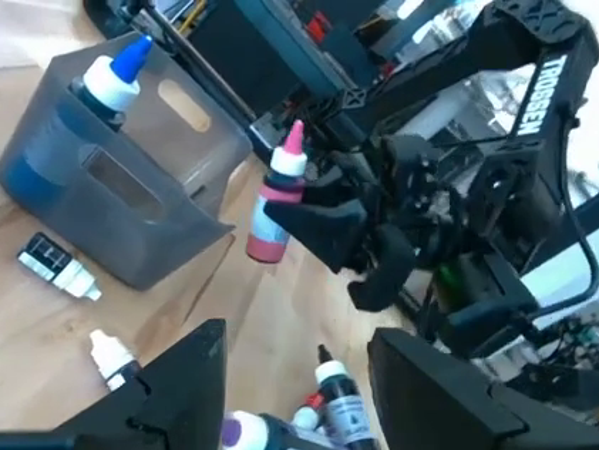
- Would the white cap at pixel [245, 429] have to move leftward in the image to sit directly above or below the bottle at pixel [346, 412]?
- No.
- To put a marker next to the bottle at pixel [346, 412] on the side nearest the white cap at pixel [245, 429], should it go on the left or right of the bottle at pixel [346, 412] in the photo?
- Left.
